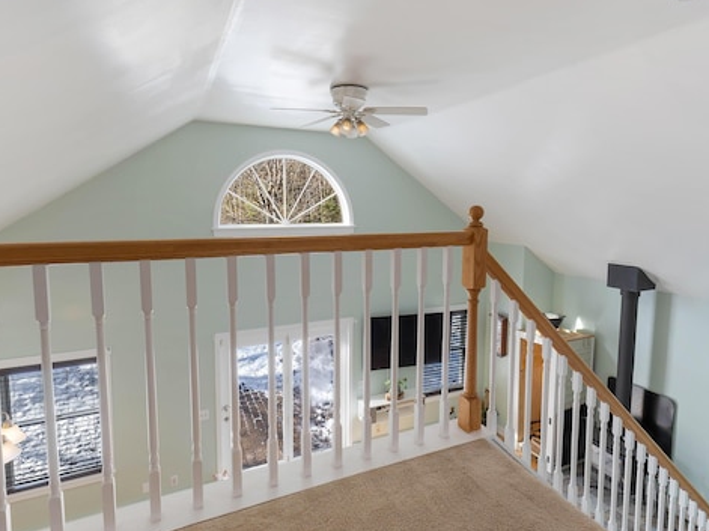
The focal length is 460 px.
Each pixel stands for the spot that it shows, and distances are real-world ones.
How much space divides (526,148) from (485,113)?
1.73 ft

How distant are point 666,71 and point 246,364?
4.76 meters

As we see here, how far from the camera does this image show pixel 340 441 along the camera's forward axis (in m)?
1.74

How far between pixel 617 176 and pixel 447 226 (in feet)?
9.49

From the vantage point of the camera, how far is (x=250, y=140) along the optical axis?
5.31 meters

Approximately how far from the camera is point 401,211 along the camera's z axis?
6.28m

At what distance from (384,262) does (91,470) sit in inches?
157

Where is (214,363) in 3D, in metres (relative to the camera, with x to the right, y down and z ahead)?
(-1.56, 1.09, 5.19)

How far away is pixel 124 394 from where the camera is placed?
4742mm

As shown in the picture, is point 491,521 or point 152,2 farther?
point 152,2

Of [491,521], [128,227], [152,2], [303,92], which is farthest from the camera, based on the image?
[128,227]

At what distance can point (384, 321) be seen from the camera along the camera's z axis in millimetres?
6095

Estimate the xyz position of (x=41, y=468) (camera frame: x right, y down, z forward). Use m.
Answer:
(-3.06, 1.98, 4.56)

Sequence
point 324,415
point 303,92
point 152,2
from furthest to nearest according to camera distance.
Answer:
point 324,415, point 303,92, point 152,2

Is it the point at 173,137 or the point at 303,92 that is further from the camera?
the point at 173,137

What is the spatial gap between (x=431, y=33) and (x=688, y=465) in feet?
18.3

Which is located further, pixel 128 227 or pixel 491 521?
pixel 128 227

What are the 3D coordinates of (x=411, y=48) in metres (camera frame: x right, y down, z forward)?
(0.35, -1.33, 2.81)

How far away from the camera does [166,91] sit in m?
3.13

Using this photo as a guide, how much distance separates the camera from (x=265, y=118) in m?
4.87

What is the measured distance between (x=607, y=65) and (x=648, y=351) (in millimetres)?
4070

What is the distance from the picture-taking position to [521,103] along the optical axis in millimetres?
3674

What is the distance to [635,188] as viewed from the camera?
12.9ft
